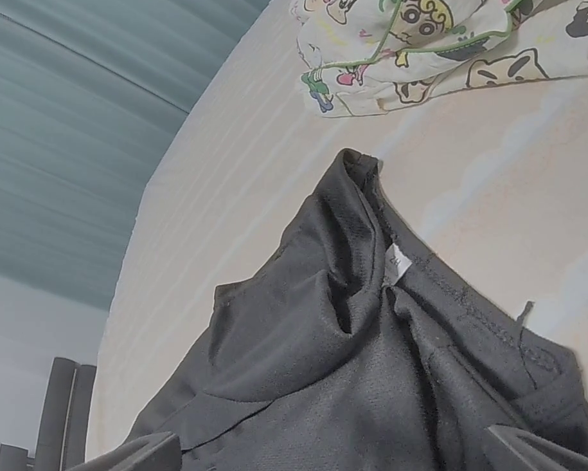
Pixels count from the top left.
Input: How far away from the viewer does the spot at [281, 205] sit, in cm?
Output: Looks like 30.6 cm.
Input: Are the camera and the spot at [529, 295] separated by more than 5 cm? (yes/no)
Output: Yes
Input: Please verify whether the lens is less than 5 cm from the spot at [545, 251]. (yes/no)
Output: No
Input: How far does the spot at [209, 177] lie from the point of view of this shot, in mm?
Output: Roughly 556 mm.
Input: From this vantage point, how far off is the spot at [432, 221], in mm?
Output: Maybe 165 mm.
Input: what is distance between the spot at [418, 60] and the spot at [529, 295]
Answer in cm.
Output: Straight line: 14.7 cm.
